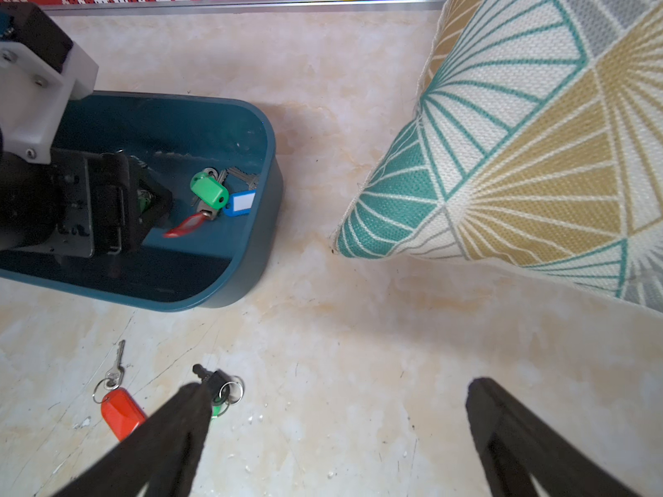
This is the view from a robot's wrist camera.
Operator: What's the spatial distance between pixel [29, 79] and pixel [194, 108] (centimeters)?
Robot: approximately 9.8 cm
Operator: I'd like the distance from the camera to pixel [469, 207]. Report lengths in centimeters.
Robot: approximately 13.7 cm
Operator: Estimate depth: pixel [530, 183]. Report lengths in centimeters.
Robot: approximately 12.7 cm
